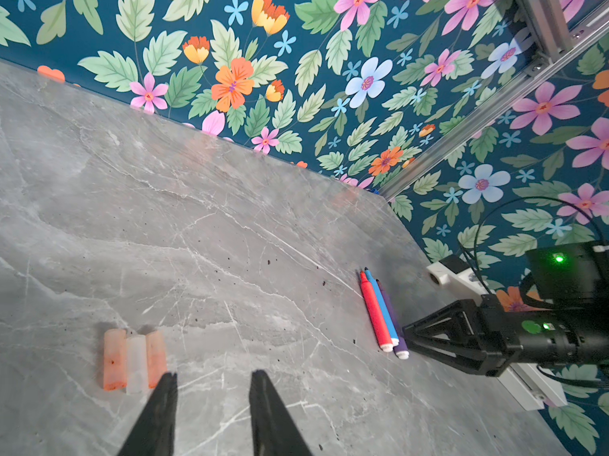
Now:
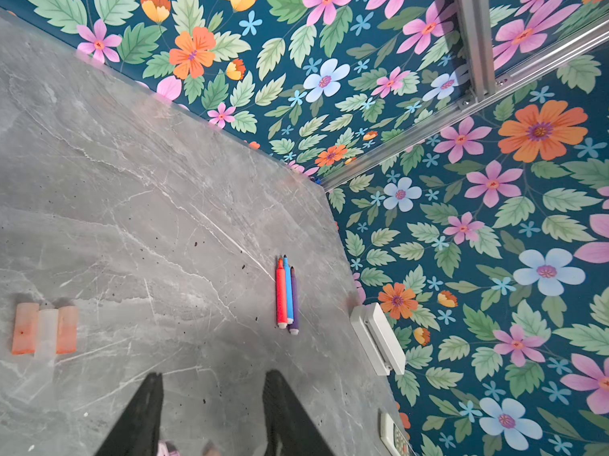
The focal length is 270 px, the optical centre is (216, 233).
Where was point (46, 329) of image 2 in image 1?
[135, 358]
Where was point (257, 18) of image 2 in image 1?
[291, 36]
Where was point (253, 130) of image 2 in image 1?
[299, 149]
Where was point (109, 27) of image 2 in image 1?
[156, 78]
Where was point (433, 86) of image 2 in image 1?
[491, 60]
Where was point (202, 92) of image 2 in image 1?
[244, 121]
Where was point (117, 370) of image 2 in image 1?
[214, 407]
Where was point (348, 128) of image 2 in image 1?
[401, 127]
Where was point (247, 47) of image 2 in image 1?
[284, 66]
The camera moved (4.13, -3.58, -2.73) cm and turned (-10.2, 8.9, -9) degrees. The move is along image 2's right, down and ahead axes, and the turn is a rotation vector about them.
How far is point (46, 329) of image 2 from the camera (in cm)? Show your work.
Match in image 1: (135, 358)
Lens distortion: small, but non-square pixels can throw off triangulation
Depth ~ 22.1 cm
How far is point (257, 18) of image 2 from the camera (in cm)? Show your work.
Match in image 1: (291, 36)
Lens distortion: small, but non-square pixels can throw off triangulation
Depth ~ 40.3 cm
